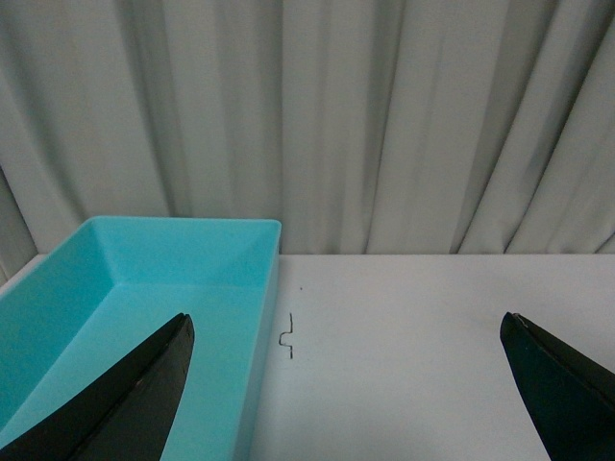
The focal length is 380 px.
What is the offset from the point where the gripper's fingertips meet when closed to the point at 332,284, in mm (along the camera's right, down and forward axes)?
(27, 46, 429)

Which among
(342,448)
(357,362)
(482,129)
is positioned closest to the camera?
(342,448)

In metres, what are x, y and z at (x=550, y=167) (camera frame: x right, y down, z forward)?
(0.326, -0.092, 0.510)

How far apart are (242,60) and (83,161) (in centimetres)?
25.9

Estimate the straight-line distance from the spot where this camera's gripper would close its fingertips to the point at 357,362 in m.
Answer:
0.338

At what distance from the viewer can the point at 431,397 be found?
38.1 cm

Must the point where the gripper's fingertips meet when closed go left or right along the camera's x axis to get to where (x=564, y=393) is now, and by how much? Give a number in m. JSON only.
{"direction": "right", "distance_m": 0.045}

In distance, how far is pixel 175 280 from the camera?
20.43 inches

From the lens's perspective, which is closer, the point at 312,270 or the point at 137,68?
the point at 137,68

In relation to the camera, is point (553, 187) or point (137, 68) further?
point (553, 187)

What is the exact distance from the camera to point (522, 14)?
0.416 m

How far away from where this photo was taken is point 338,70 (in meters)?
0.431

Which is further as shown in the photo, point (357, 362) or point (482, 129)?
point (482, 129)

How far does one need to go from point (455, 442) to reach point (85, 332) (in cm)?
41.3

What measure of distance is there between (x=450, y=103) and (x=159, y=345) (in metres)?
0.457

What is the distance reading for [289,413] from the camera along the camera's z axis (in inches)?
14.28

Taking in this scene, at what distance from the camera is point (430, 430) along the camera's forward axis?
0.350 m

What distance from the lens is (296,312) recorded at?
0.482 meters

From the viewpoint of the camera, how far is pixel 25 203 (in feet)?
1.781

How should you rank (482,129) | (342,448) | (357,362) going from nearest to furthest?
1. (342,448)
2. (357,362)
3. (482,129)

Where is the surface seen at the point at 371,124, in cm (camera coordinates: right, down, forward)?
(8.0, -13.9, 47.7)

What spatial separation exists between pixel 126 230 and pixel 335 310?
11.12 inches

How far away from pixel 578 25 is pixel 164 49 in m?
0.457

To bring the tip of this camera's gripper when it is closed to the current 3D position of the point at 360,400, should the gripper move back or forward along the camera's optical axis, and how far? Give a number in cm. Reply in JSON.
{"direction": "forward", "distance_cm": 27.5}

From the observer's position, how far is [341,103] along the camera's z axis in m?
0.452

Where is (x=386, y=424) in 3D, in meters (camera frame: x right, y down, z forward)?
(0.074, 0.176, 0.356)

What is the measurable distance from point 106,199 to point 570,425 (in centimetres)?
57.9
